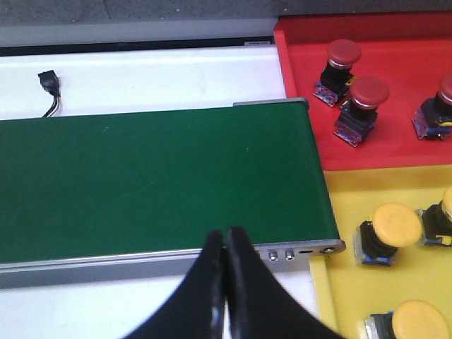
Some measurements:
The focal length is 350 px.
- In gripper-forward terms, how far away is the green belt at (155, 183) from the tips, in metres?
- about 0.189 meters
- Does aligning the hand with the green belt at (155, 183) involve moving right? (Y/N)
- N
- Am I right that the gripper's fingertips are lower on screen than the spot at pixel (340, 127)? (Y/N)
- Y
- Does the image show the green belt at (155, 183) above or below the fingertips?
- above
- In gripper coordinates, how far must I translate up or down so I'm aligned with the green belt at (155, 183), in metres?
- 0.059 meters down
